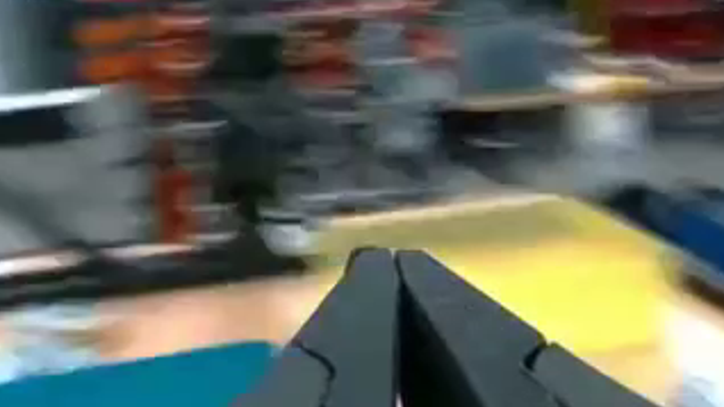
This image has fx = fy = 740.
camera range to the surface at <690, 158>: 3.78 metres
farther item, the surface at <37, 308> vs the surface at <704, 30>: the surface at <704, 30>
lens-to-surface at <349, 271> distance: 0.10 metres
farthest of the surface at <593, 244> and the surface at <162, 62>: the surface at <162, 62>
